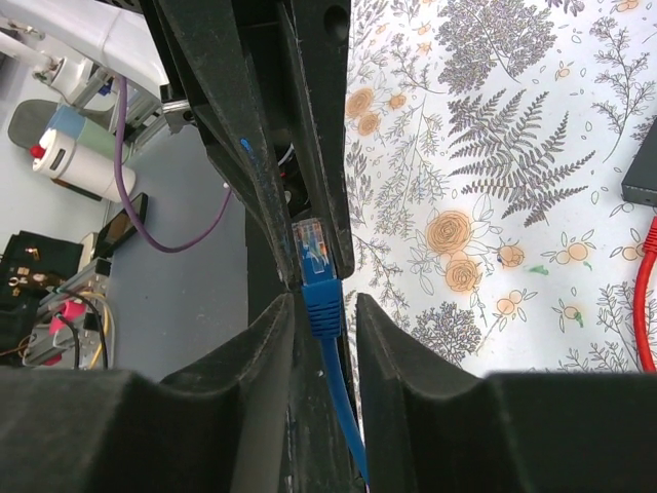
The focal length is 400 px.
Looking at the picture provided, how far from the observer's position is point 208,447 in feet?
0.186

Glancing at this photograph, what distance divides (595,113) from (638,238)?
10.5 cm

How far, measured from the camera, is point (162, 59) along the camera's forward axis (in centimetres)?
15.3

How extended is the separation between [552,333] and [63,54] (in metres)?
1.461

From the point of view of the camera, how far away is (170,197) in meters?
0.701

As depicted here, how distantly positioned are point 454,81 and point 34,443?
43.2 cm

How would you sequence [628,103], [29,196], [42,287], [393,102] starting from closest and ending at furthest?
[628,103] < [393,102] < [42,287] < [29,196]

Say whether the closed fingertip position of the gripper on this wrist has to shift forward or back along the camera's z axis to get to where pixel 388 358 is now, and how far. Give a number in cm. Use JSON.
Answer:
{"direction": "back", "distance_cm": 6.3}

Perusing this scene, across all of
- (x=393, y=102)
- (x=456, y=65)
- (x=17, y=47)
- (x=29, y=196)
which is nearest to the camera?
(x=456, y=65)

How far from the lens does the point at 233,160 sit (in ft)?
0.525

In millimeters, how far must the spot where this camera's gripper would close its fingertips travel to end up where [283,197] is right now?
43

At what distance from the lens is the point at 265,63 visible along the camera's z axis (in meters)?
0.150

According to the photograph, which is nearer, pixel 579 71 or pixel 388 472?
pixel 388 472

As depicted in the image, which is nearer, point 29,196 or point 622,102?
point 622,102

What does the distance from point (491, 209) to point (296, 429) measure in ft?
0.852

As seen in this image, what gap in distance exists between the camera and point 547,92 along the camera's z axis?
329 millimetres

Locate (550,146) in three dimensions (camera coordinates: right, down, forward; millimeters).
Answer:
(173, -82, 313)

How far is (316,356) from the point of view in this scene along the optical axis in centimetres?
38.5

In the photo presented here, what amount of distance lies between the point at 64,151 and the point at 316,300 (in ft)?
2.554

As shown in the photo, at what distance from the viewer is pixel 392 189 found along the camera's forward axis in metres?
0.397

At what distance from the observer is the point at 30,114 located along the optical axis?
204.9 cm

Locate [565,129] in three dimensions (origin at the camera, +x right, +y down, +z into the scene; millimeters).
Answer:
(183, -94, 310)

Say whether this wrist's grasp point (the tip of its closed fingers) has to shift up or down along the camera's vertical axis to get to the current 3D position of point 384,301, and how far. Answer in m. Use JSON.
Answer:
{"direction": "down", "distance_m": 0.026}

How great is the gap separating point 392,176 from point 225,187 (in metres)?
0.280

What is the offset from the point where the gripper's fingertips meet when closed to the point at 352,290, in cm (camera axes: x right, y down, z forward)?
(2.4, 1.8, 23.6)

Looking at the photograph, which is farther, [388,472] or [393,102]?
[393,102]

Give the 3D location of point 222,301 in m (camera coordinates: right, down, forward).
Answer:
(-0.134, 0.063, 0.505)
